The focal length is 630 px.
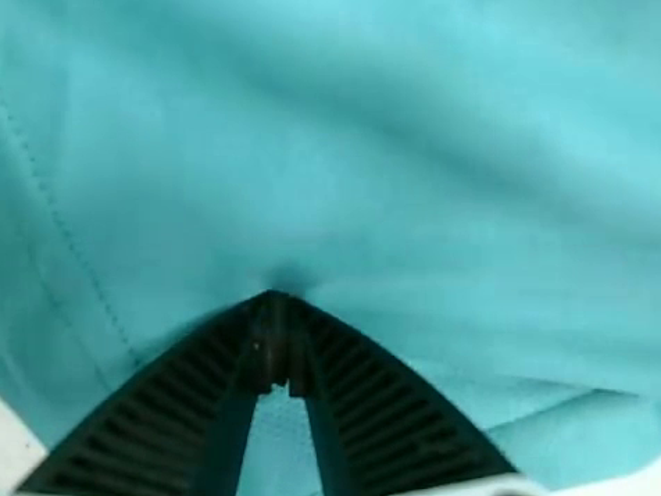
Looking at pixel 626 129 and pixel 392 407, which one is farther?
pixel 626 129

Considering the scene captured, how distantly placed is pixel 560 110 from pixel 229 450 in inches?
3.20

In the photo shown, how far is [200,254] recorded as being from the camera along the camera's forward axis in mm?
116

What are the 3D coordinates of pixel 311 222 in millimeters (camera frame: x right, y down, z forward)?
(-3, -5, 116)

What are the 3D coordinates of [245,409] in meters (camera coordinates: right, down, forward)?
(-0.015, 0.027, 0.108)

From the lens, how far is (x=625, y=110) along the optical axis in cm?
11.5

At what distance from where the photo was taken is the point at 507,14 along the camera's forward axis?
0.355 ft

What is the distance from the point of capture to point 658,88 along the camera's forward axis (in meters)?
0.115

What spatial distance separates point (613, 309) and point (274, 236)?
6.9 centimetres

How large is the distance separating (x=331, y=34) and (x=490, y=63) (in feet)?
0.094

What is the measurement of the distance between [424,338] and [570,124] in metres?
0.049

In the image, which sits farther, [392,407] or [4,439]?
[4,439]

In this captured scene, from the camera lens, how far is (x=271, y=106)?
10.9 cm

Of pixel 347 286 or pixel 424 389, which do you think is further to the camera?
pixel 347 286

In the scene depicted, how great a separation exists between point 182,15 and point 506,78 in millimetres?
56

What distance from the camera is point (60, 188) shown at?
0.110 metres

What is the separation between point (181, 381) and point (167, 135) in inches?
1.65

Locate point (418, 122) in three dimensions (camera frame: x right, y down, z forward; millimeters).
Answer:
(16, -22, 111)

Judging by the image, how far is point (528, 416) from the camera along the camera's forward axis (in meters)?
0.134

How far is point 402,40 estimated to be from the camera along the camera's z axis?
105mm

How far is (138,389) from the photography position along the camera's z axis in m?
0.096
